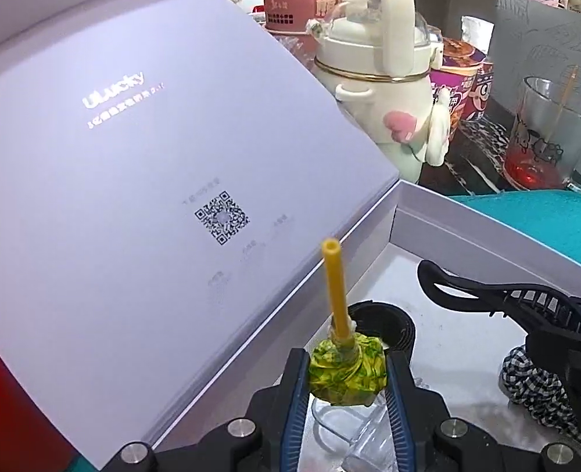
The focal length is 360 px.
[request] Camera-wise, the surface at (430,181) or the surface at (71,69), which is closer?
[reply] the surface at (71,69)
[request] Less than 9.3 centimetres between the lens and the surface at (133,280)? (Y/N)
[reply] N
[request] In terms of depth, which comes first from the camera: the surface at (99,287) or the surface at (432,350)?
[reply] the surface at (99,287)
[request] how far the surface at (175,110) from the surface at (432,350)
[reply] ~19.1 centimetres
[request] Depth ordering question: the surface at (325,6) in front of the surface at (175,110) relative to the camera? (Y/N)
[reply] N
